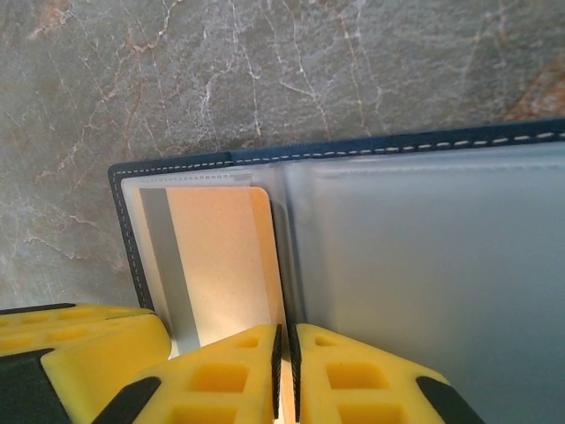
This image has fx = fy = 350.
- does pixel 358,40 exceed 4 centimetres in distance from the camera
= Yes.
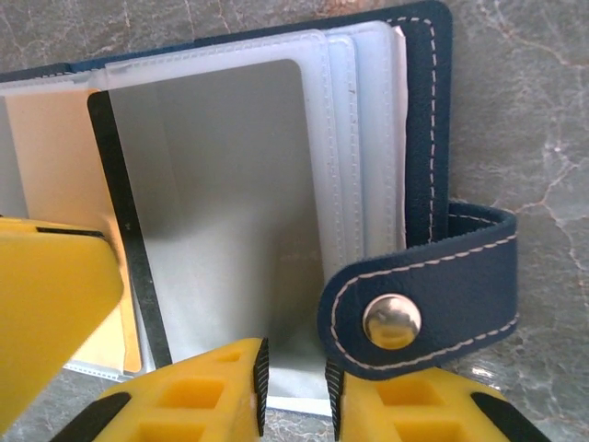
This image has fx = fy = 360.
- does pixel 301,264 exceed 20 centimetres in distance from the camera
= No.
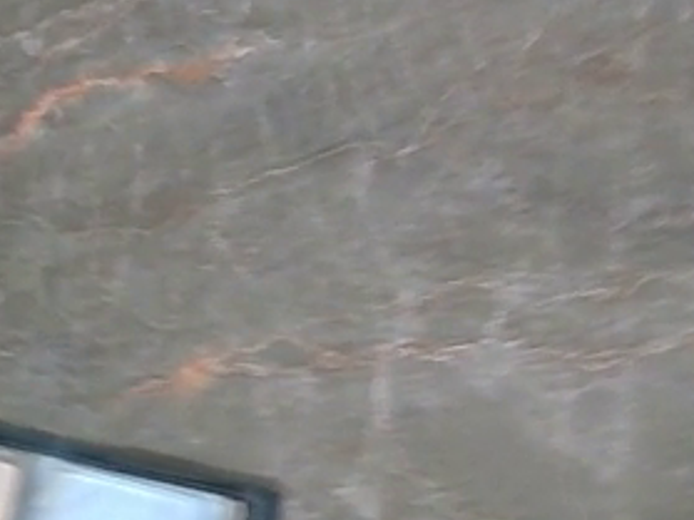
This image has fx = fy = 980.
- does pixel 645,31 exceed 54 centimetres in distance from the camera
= No.
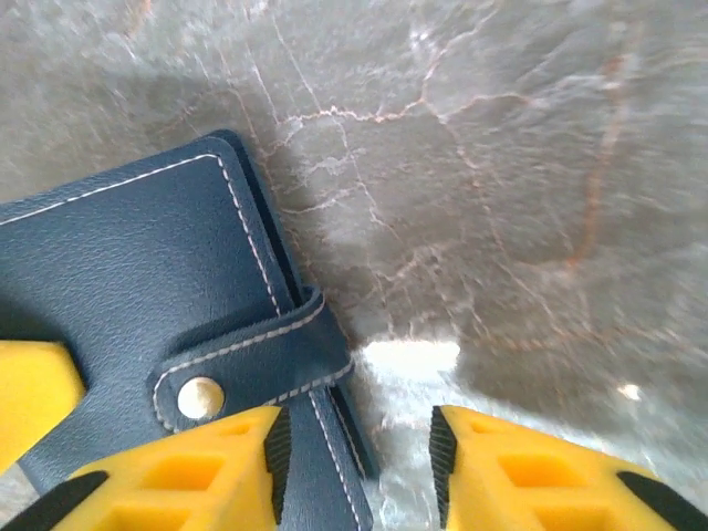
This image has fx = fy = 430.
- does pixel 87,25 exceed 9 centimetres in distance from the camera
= Yes.
